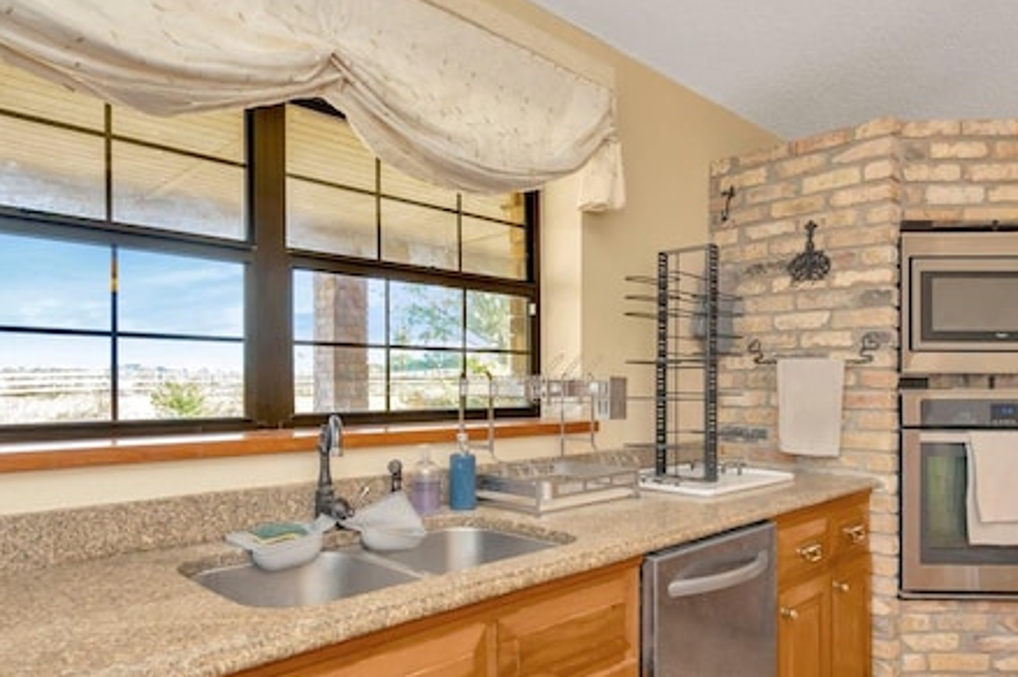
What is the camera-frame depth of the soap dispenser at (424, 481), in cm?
186.5
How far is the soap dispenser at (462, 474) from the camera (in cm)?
192.8
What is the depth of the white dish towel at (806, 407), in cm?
264.3
